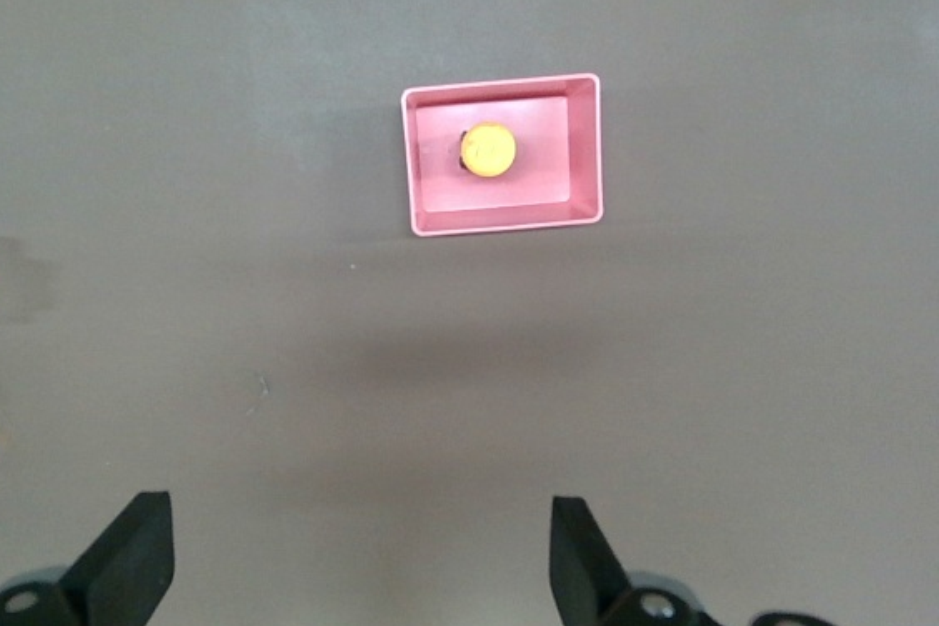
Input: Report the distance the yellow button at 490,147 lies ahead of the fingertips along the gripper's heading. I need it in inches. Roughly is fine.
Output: 12 in
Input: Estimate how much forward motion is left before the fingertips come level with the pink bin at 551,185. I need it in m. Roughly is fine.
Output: 0.40 m
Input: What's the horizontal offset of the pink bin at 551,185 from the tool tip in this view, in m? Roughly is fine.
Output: 0.13 m right
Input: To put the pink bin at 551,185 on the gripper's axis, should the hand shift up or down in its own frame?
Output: up
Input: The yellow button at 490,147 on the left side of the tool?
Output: no
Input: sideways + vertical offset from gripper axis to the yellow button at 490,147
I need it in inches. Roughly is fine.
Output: 3 in right; 5 in up
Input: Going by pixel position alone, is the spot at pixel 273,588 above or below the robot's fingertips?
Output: below
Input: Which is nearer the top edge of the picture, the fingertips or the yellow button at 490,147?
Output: the yellow button at 490,147
